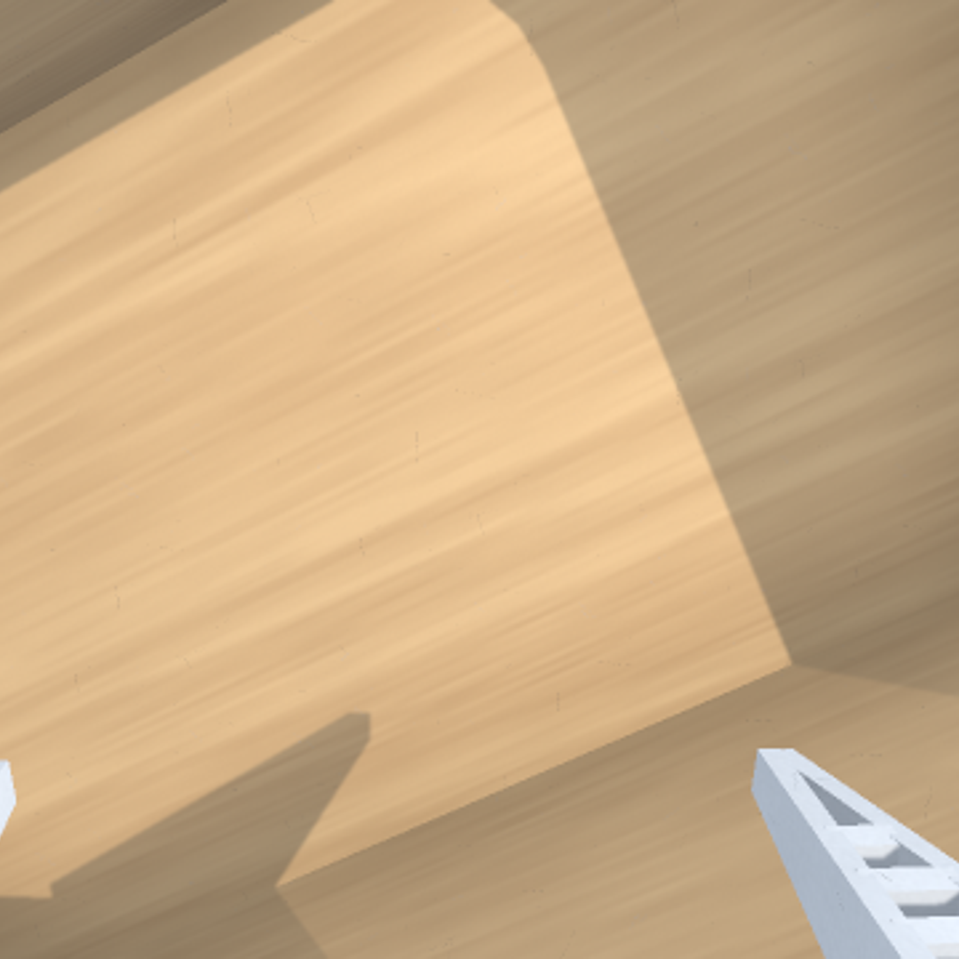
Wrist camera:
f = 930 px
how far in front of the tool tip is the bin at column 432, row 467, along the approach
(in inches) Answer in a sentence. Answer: Ignoring sideways offset, the bin at column 432, row 467 is ahead of the fingertips along the tool axis by 2.9 in.
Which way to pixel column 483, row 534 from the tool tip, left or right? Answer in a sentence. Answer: Relative to the end effector, pixel column 483, row 534 falls on the right.
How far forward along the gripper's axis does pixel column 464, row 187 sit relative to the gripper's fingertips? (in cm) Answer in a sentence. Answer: Projected onto the approach axis, the distance from the fingertips to pixel column 464, row 187 comes to 7.2 cm.
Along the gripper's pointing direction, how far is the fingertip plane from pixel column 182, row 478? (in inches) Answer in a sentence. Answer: The approach depth from the fingertips to pixel column 182, row 478 is about 2.8 in.
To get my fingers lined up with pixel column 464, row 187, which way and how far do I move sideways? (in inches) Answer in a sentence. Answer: For the fingers to line up with pixel column 464, row 187, the hand should shift 0.5 in right.
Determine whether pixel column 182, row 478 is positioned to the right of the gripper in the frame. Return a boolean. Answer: false
